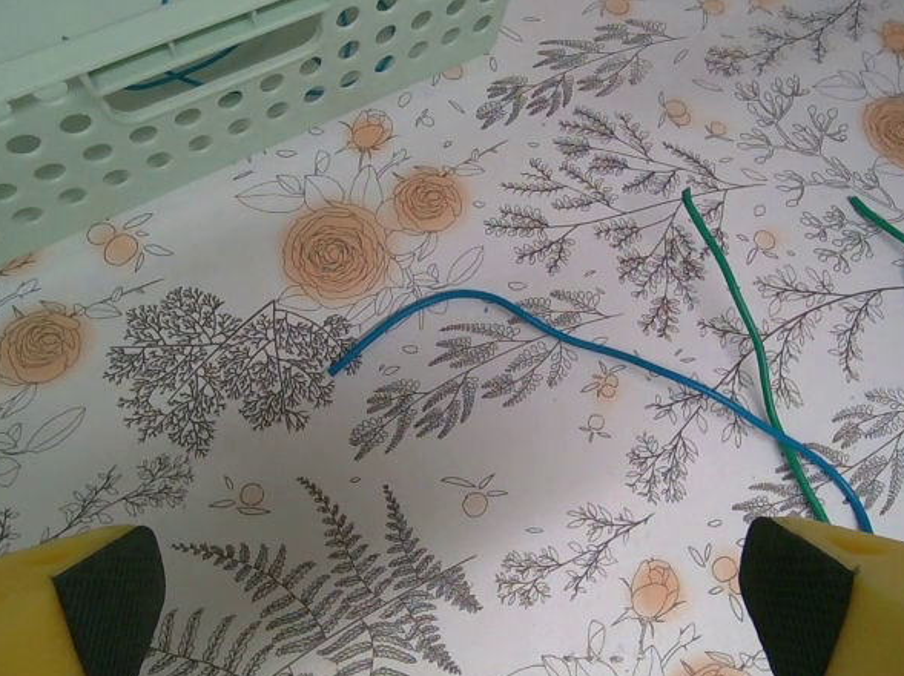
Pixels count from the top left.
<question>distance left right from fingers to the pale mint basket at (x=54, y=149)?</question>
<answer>Left: 12 centimetres.</answer>
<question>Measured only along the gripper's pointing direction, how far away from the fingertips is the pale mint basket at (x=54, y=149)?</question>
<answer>11 centimetres.</answer>
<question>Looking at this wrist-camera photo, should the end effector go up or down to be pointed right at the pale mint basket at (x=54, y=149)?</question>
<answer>Up.</answer>
